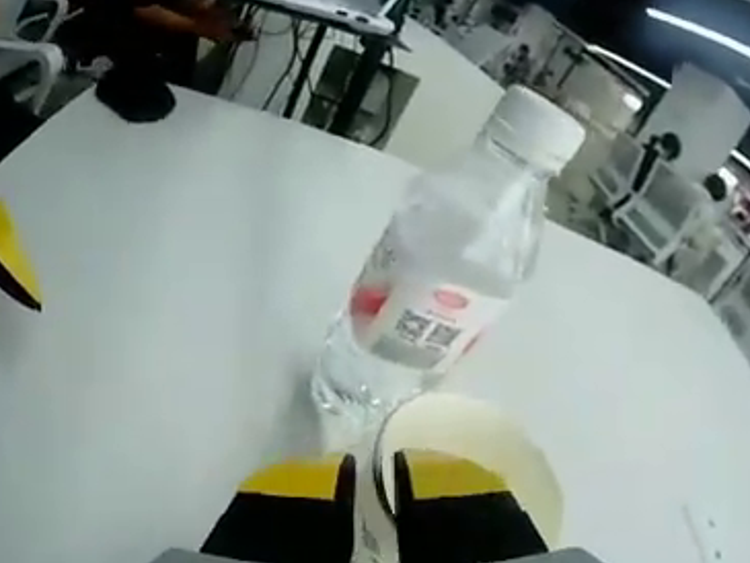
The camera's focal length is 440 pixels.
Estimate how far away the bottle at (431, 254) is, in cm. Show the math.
Real size ≈ 5.2 cm
Edges: (387, 229), (508, 299)
Size in the image = sqrt((508 - 387)^2 + (299 - 229)^2) = 140 px
Distance from the camera = focal length * real size / size in the image = 440 * 5.2 / 140 = 16.3 cm
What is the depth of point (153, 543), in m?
0.130
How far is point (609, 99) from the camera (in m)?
4.109
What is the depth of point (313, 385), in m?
0.221
